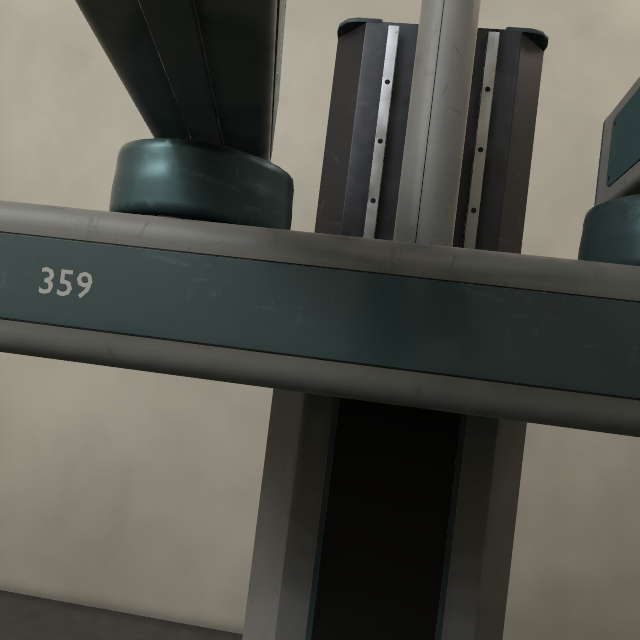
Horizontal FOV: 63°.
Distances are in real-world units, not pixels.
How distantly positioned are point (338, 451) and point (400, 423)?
66 millimetres

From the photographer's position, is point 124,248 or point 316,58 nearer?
point 124,248

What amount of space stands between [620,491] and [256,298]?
4.982 feet

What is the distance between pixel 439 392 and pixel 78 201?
161.5 cm

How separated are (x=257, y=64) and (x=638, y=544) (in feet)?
5.429

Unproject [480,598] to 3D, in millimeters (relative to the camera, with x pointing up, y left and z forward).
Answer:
(-265, -152, 492)

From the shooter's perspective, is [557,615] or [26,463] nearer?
[557,615]

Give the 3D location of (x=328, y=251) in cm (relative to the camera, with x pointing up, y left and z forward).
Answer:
(3.7, -0.5, 27.8)

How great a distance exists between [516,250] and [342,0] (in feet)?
4.447

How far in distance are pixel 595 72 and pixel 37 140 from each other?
1.683m

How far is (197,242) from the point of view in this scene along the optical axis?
0.934 feet

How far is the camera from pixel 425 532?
0.496 m

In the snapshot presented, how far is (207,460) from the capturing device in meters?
1.541

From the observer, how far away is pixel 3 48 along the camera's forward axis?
5.406 ft

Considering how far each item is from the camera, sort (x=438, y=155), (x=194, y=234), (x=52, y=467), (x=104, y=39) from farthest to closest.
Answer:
(x=52, y=467), (x=438, y=155), (x=194, y=234), (x=104, y=39)

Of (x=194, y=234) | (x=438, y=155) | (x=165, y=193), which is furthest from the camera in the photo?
(x=438, y=155)

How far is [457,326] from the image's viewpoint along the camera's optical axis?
269 millimetres

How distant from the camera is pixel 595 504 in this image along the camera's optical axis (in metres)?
1.435

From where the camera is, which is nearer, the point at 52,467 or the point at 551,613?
the point at 551,613

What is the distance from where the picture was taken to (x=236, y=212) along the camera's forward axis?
332 millimetres

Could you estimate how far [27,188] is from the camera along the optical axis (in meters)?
1.624

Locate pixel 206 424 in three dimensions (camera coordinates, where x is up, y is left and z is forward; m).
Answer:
(-0.311, 0.338, 1.545)

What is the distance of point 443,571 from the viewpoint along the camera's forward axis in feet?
1.615
